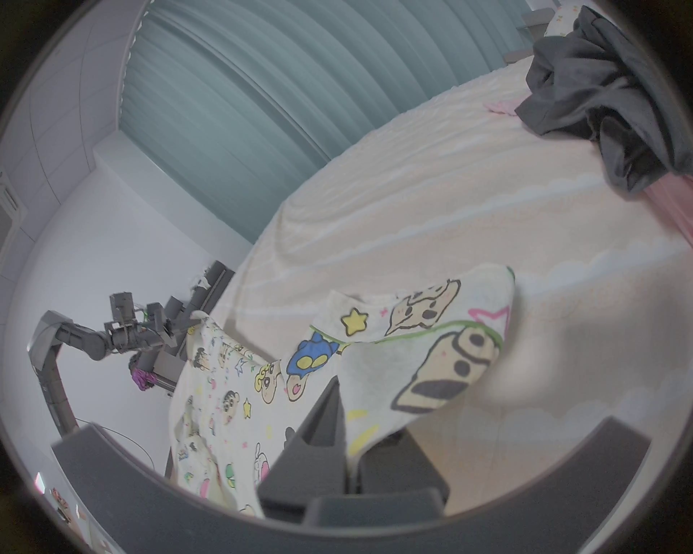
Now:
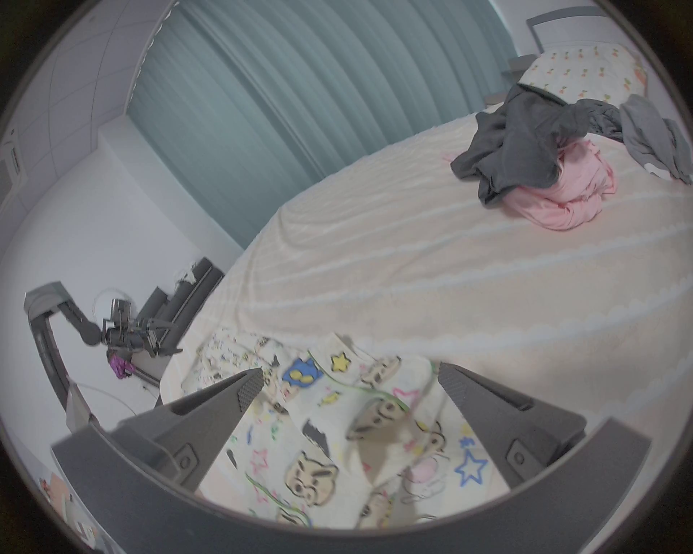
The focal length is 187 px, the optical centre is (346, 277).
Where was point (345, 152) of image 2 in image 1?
[351, 130]
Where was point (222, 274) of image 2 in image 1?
[237, 276]
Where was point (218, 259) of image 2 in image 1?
[230, 260]
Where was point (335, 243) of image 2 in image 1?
[331, 259]
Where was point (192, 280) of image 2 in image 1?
[206, 286]
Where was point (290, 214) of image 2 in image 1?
[290, 208]
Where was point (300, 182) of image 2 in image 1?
[305, 170]
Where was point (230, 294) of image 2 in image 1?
[223, 315]
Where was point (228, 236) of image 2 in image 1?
[239, 237]
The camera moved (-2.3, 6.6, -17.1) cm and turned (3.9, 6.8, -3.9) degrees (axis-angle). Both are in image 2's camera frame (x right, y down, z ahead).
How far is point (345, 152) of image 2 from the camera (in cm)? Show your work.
In image 1: (351, 130)
Lens distortion: too large to triangulate
Depth by eye ≈ 126.3 cm
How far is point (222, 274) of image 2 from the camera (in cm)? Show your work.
In image 1: (237, 276)
Lens distortion: too large to triangulate
Depth by eye ≈ 213.3 cm
